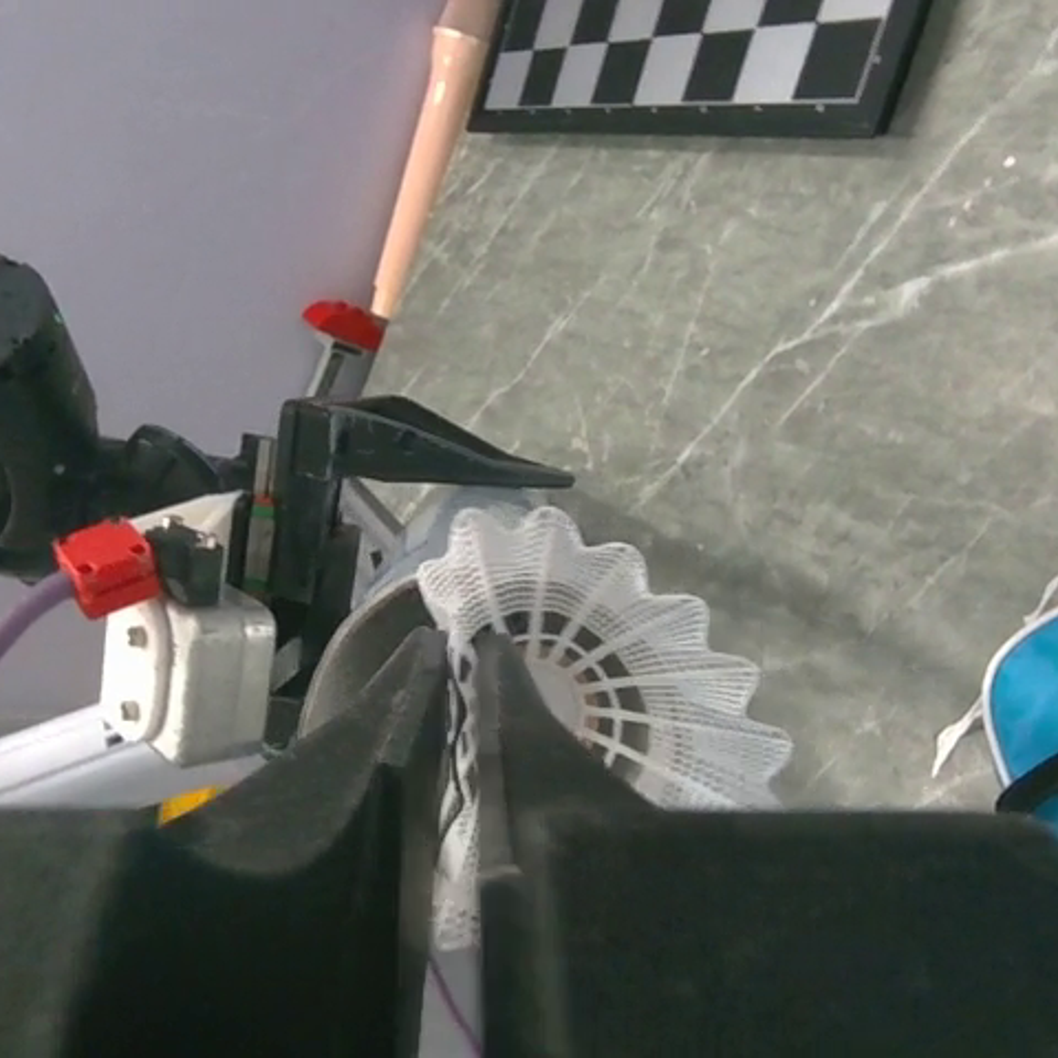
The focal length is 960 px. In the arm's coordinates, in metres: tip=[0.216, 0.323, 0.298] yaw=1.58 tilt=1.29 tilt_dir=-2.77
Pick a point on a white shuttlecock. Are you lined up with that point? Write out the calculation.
White shuttlecock: pixel (653, 695)
Going straight down, the gripper lands at: (648, 662)
Offset right in the picture ~ -0.001 m
Offset up in the picture ~ -0.006 m
Picture right, in the arm's axes = (cos(yaw), sin(yaw)) = (cos(1.58), sin(1.58)) = (-0.009, 1.000)
Picture up, in the arm's axes = (-sin(yaw), cos(yaw)) = (-1.000, -0.009)
Move = offset right * picture right + offset up * picture up = -0.001 * (-0.009, 1.000) + (-0.006) * (-1.000, -0.009) = (0.006, -0.001) m
Goal = tip + move = (0.216, 0.323) + (0.006, -0.001) = (0.222, 0.322) m
Length of the move = sqrt(0.006**2 + (-0.001)**2) = 0.006 m
Lined up (within 0.02 m)? 0.006 < 0.02, so yes
